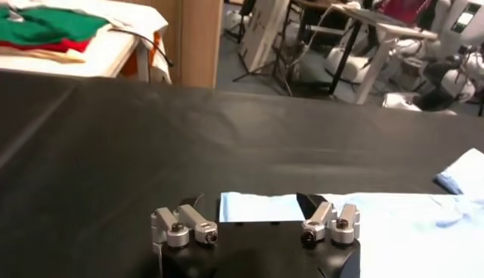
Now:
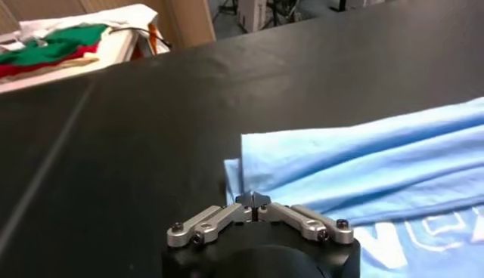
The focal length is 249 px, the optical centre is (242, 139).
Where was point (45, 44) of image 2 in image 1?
[20, 20]
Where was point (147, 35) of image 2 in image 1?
[151, 46]
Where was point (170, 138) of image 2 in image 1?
[150, 232]
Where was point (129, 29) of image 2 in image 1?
[132, 35]
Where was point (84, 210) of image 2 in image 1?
out of view
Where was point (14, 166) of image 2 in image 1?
out of view
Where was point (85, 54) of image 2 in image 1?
[70, 50]
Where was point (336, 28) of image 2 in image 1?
[363, 123]
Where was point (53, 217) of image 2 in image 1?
out of view
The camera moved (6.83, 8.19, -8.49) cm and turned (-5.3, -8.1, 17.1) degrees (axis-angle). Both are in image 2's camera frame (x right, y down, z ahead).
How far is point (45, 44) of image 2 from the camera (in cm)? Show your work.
In image 1: (20, 20)
Lens distortion: small
Without the rotation = (20, 20) rotated by (5.3, 8.1, -17.1) degrees = (45, 68)
Disparity in y = 68 - 44 = 24 px
Pixels from centre = 68 - 139 = -71 px
Depth = (focal length * move down - pixels from centre * move ahead) / disparity = (249 * 8.19 - (-71) * (-8.49)) / 24 = (2039.31 - 602.79) / 24 = 1436.52 / 24 = 59.9 cm
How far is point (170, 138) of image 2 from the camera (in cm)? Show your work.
In image 1: (150, 232)
Lens distortion: small
Without the rotation = (150, 232) rotated by (5.3, 8.1, -17.1) degrees = (216, 220)
Disparity in y = 220 - 138 = 82 px
Pixels from centre = 220 - 139 = 81 px
Depth = (focal length * move down - pixels from centre * move ahead) / disparity = (249 * 8.19 - 81 * (-8.49)) / 82 = (2039.31 - (-687.69)) / 82 = 2727 / 82 = 33.3 cm
